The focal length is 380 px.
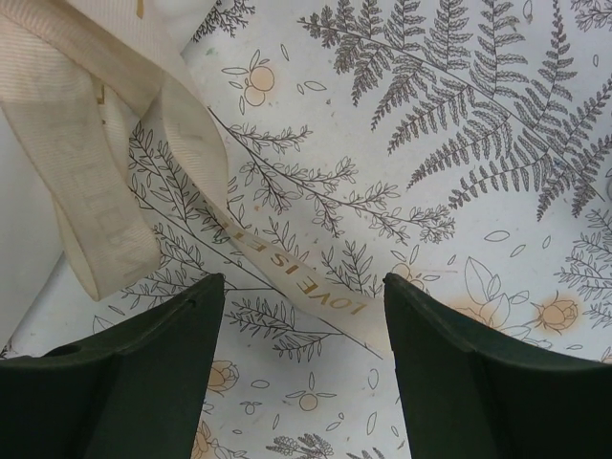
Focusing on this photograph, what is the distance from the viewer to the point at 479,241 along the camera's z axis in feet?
0.58

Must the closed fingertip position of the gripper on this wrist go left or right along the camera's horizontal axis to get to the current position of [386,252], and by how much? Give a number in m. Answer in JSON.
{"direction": "right", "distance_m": 0.038}

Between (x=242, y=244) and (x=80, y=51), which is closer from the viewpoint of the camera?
(x=80, y=51)

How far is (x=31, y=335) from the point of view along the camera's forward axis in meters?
0.16

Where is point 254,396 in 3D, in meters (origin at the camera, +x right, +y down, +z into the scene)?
(-0.025, 0.077, 0.178)

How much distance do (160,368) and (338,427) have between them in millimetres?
130

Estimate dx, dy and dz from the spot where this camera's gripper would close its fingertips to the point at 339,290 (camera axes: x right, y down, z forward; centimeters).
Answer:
(1.7, 0.7, 2.4)

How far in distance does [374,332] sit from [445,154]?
88 millimetres

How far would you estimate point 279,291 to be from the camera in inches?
6.72

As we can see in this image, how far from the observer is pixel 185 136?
149mm

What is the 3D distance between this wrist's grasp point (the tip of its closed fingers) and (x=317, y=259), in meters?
0.02

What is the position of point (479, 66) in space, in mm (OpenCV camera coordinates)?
(75, -73, 162)

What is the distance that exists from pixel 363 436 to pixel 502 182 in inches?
5.57

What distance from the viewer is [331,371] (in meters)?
0.18

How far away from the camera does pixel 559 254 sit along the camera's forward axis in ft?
0.60

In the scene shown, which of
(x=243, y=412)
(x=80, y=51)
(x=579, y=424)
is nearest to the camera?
(x=579, y=424)

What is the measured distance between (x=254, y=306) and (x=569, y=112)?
0.17 metres

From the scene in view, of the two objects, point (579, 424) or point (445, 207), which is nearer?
point (579, 424)

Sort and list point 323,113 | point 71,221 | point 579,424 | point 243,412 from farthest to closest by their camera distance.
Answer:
point 243,412, point 323,113, point 71,221, point 579,424

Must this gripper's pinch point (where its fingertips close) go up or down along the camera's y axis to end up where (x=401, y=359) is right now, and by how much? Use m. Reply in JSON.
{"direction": "down", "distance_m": 0.022}

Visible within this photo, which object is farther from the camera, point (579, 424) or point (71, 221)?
point (71, 221)

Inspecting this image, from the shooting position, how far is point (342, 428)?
0.19m

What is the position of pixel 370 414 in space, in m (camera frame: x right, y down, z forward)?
(0.032, 0.090, 0.187)

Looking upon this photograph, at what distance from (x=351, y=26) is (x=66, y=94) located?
0.360 ft

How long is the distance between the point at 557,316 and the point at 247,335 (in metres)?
0.15

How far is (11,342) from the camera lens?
162 mm

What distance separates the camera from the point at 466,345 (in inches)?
3.10
